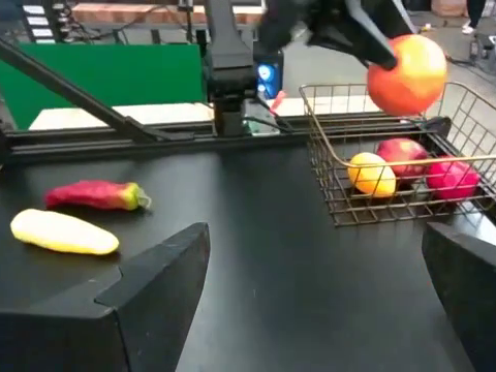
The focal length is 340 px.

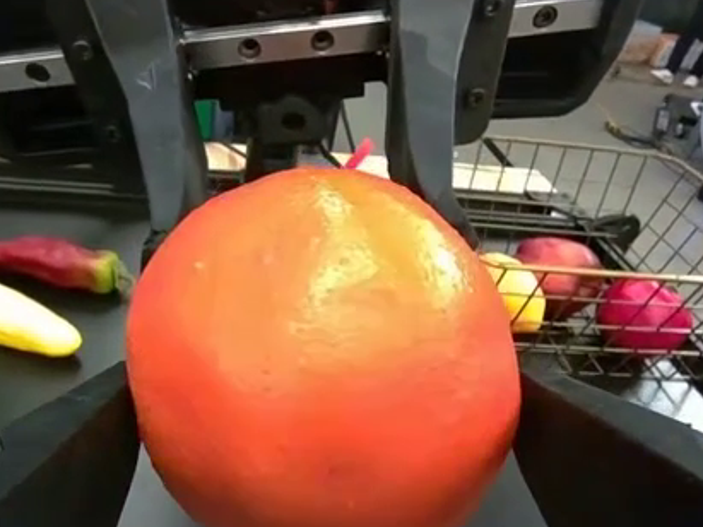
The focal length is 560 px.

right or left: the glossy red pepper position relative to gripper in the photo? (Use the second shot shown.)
Left.
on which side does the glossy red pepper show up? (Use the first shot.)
Left.
